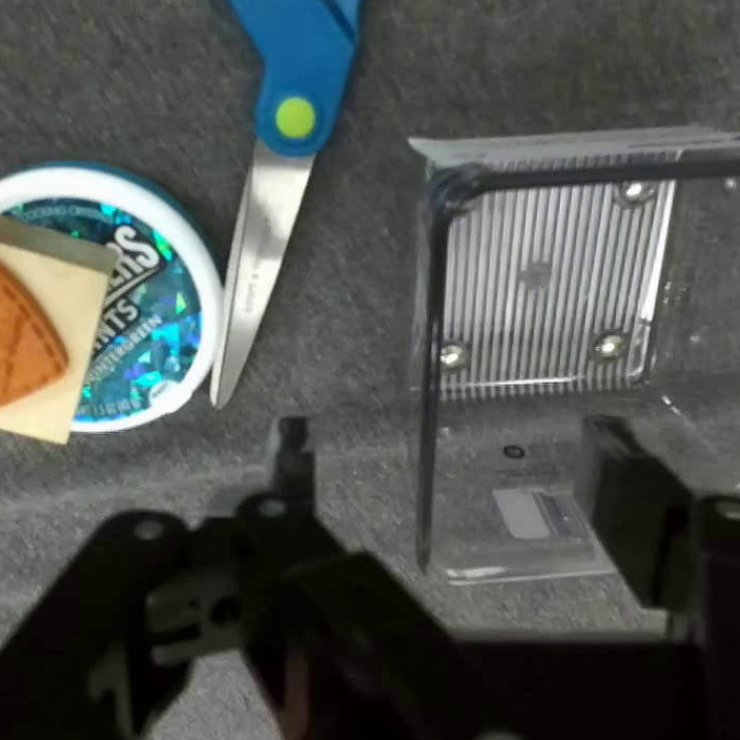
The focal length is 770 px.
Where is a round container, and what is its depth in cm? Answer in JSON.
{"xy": [87, 200], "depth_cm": 20.7}
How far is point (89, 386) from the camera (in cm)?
22.7
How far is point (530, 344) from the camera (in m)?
0.245
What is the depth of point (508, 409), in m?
0.257
